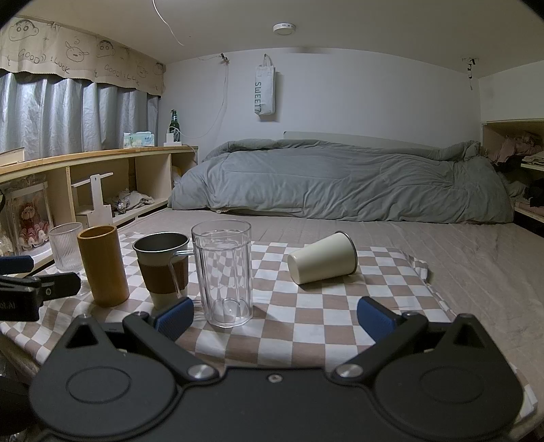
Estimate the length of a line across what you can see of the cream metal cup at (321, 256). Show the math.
Real size ≈ 6.8 cm
Opposite edges: (318, 240), (326, 279)
Apparent size = sqrt((326 - 318)^2 + (279 - 240)^2) = 40 px
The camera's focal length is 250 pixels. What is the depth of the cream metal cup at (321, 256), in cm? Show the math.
Depth = focal length * real size / apparent size = 250 * 6.8 / 40 = 42.5 cm
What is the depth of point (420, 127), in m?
1.313
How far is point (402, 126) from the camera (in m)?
1.334
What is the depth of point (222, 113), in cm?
145.7
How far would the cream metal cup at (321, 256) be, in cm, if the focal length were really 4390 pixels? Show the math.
Depth = focal length * real size / apparent size = 4390 * 6.8 / 40 = 746.3 cm
